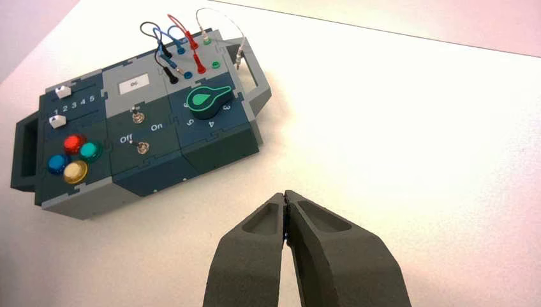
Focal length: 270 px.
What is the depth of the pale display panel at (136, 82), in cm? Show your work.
Physical span ≈ 5.0 cm
Endpoints: (119, 89), (148, 78)
Span in the image = √((148 − 119)² + (89 − 78)²) = 31 px
Depth = focal length × physical span ÷ span in the image = 270 × 5.0 ÷ 31 = 43.5 cm
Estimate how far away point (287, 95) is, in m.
0.47
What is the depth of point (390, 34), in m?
0.50
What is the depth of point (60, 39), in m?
0.63
